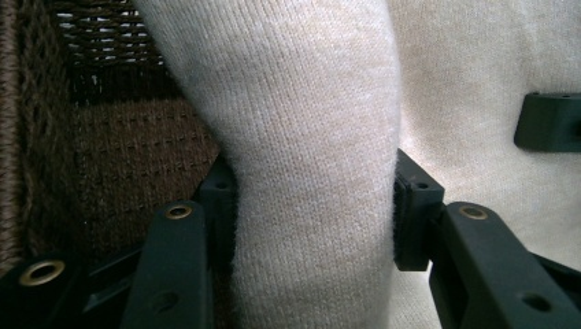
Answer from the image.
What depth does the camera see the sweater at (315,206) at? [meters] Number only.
0.073
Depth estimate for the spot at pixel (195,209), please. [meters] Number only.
0.075
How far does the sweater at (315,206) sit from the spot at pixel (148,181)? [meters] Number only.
0.197
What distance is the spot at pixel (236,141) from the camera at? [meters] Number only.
0.076
